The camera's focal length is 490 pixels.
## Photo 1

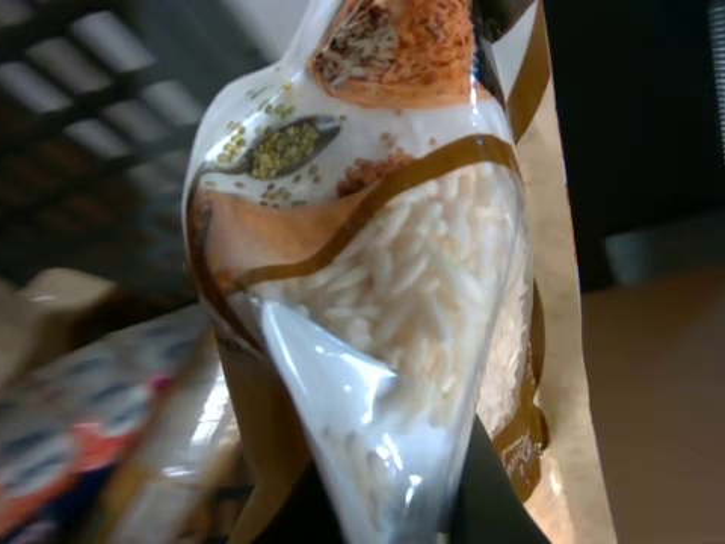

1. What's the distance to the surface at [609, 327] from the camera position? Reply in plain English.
That's 77.7 cm.
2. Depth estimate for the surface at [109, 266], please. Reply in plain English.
It's about 32.7 cm away.
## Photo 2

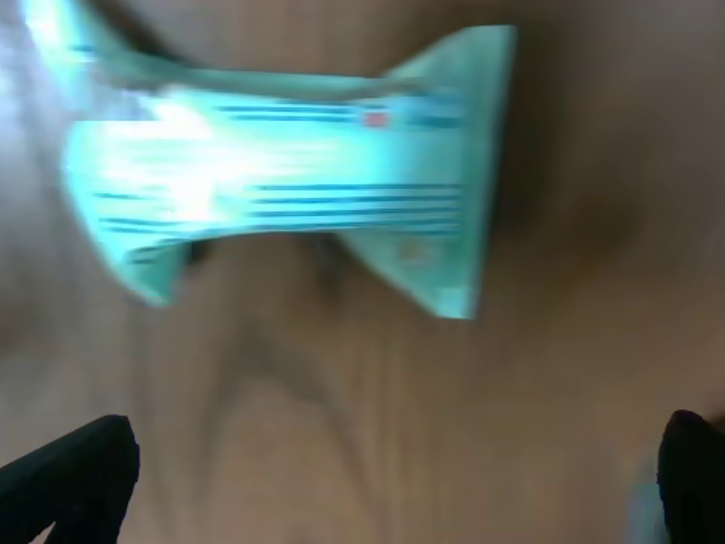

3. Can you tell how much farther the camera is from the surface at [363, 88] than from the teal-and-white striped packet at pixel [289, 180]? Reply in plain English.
3.1 cm behind.
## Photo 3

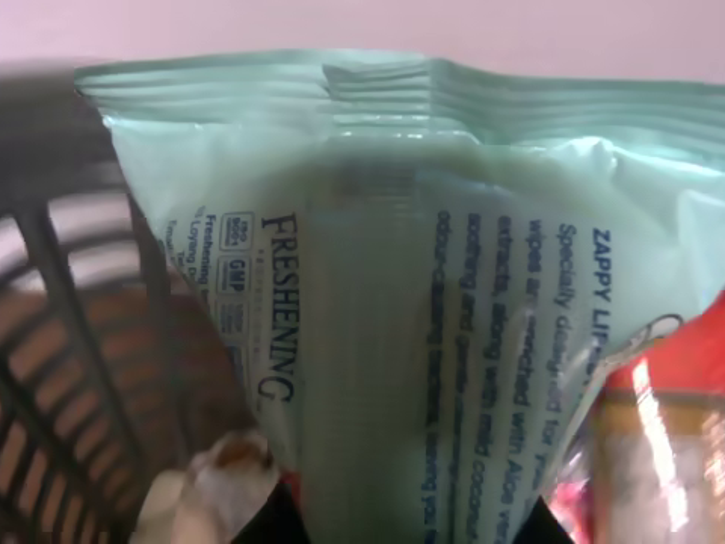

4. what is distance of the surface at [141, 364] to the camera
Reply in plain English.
Estimated at 22.6 cm.
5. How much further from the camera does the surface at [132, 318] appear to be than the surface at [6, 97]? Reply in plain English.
The surface at [132, 318] is 6.1 cm farther back.
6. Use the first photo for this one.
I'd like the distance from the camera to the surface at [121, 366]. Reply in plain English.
It's about 30.3 cm away.
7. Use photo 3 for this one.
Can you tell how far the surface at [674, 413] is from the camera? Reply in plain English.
I'd estimate 23.2 cm.
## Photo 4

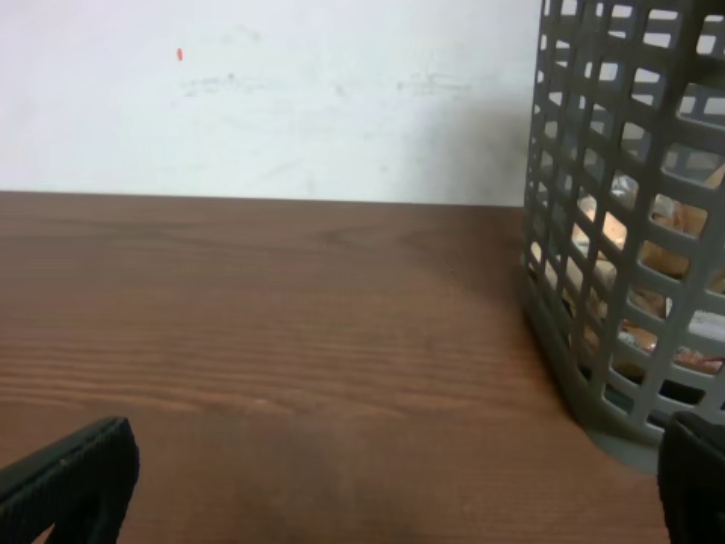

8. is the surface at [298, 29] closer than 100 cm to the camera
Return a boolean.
True
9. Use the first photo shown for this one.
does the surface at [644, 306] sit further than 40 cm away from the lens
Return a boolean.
True
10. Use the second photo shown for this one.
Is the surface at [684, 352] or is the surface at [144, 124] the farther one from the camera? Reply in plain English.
The surface at [684, 352].
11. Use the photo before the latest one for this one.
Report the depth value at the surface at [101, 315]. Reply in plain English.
19.7 cm.
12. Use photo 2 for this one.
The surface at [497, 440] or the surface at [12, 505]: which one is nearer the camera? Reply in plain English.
The surface at [12, 505] is nearer the lens.
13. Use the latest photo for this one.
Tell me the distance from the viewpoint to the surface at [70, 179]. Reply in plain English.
The depth is 60.4 cm.
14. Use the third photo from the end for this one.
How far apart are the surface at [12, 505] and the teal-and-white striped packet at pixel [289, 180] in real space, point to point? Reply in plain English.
Roughly 7.6 cm in a straight line.
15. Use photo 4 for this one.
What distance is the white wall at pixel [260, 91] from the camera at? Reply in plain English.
Depth: 55.1 cm.
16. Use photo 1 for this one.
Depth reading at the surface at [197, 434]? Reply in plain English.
I'd estimate 31.3 cm.
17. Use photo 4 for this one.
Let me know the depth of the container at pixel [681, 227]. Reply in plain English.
20.9 cm, roughly.
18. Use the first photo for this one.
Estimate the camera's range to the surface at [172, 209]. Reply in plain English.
It's roughly 29.0 cm from the lens.
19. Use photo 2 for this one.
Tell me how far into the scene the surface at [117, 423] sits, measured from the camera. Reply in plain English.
Close to 9.0 cm.
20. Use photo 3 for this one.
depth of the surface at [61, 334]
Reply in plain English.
It's 18.6 cm away.
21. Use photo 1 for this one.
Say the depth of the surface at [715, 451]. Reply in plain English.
Roughly 63.4 cm from the viewpoint.
